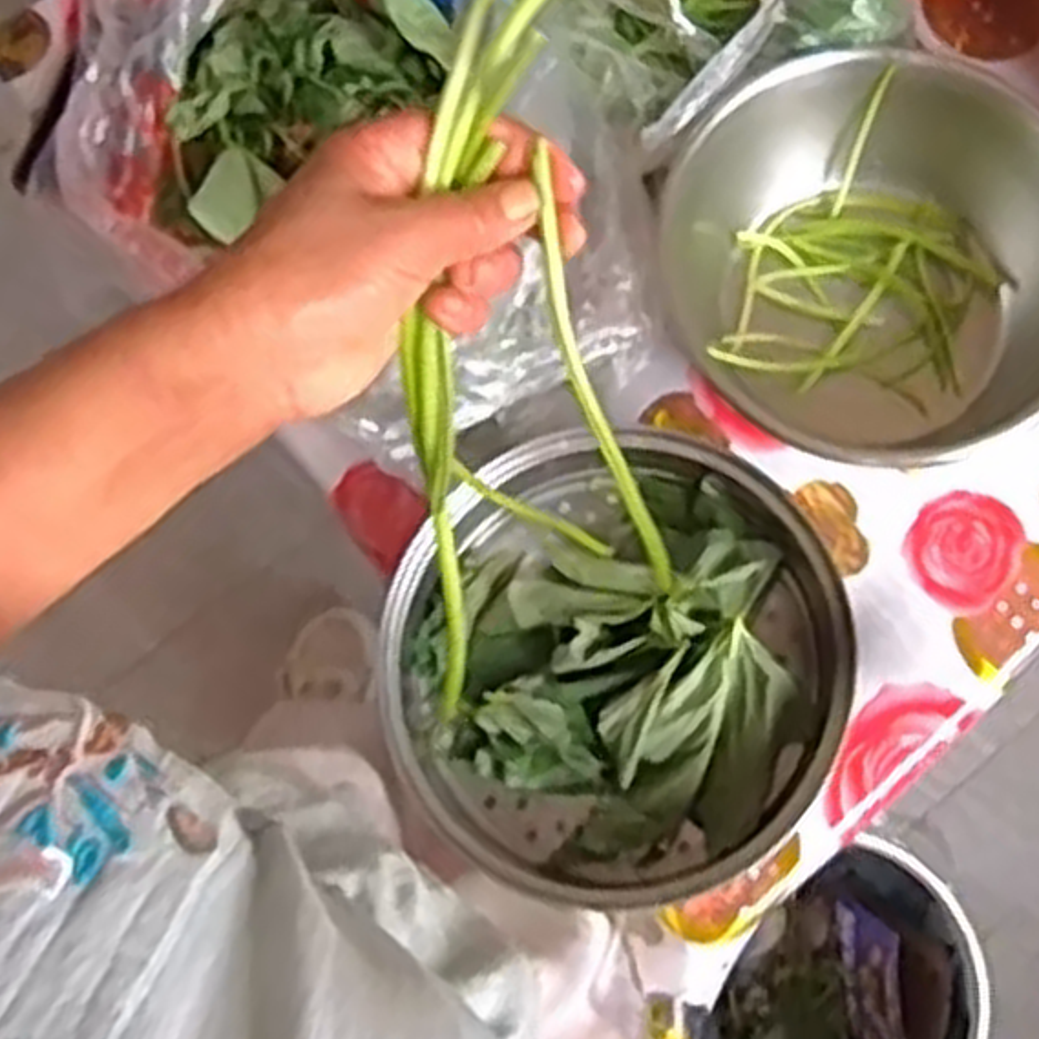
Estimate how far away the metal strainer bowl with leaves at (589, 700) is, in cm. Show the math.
Edge pixels: (633, 428), (629, 915)
Actual span ≈ 29.8 cm
Span in the image = √((633 - 629)² + (915 - 428)²) = 487 px
Focal length ≈ 1390 px
Distance = focal length × actual span / span in the image = 1390 × 29.8 / 487 = 85.1 cm
